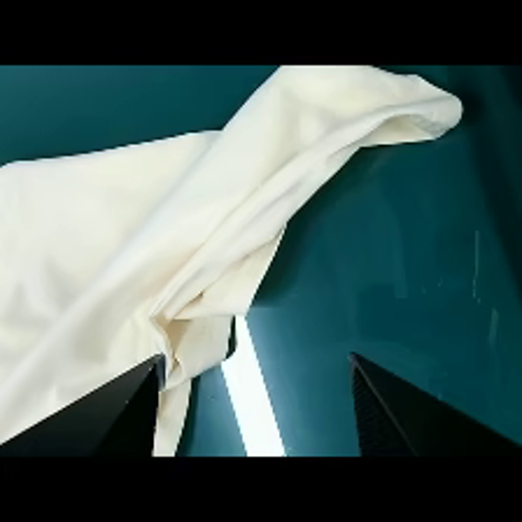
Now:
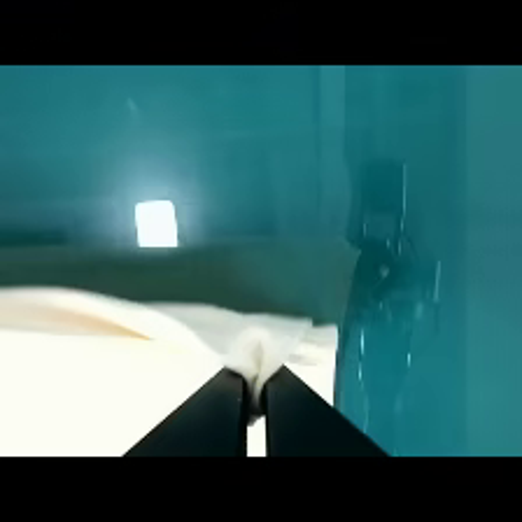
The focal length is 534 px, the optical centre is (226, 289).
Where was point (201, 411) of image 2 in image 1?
on the gripper
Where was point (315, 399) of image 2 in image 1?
on the gripper
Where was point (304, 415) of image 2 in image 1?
on the gripper
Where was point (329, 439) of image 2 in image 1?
on the gripper
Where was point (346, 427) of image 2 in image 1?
on the gripper
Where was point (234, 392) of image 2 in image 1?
on the gripper
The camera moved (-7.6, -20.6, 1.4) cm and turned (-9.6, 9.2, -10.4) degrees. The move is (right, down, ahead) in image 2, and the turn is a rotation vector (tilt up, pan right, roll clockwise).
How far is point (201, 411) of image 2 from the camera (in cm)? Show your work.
In image 1: it moves with the camera, so can't triangulate
Depth ≈ 12.3 cm
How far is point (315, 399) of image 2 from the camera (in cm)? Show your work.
In image 1: it moves with the camera, so can't triangulate
Depth ≈ 13.4 cm
